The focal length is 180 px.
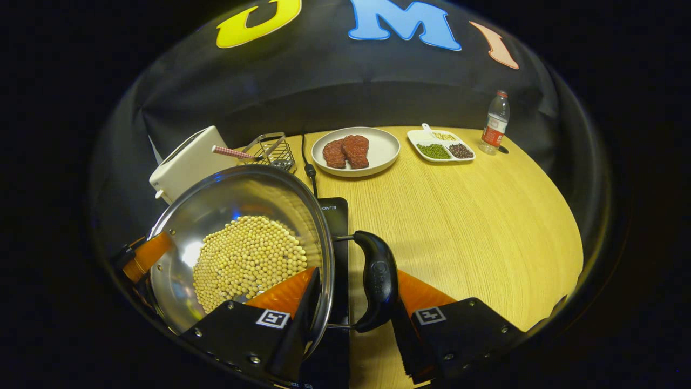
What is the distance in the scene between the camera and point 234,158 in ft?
1.25

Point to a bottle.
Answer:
[495, 122]

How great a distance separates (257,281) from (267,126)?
20.39 inches

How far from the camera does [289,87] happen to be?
1.246ft

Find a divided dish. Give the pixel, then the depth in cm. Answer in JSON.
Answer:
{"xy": [441, 144], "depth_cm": 38.5}

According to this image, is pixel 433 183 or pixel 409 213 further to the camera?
pixel 433 183

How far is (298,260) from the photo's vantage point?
0.17 m

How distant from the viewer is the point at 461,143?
15.20 inches

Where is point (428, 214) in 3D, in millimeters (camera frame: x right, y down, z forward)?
(139, 29, 269)

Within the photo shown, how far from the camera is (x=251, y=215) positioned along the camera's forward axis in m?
0.22

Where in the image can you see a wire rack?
[270, 148]

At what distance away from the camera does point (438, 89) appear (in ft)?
1.23

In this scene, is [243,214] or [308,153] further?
[308,153]

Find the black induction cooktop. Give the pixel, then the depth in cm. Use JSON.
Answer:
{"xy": [335, 214], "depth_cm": 22.0}

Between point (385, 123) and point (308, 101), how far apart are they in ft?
0.81

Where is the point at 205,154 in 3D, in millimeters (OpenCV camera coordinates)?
(-312, -111, 280)

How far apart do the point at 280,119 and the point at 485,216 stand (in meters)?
0.60

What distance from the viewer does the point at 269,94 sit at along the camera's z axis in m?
0.39

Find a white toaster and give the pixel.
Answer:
(185, 159)

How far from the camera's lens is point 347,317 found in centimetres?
13.4

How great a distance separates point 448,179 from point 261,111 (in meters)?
0.56

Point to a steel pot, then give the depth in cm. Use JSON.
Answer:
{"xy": [227, 195], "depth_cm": 20.2}

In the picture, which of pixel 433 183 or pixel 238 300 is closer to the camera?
pixel 238 300
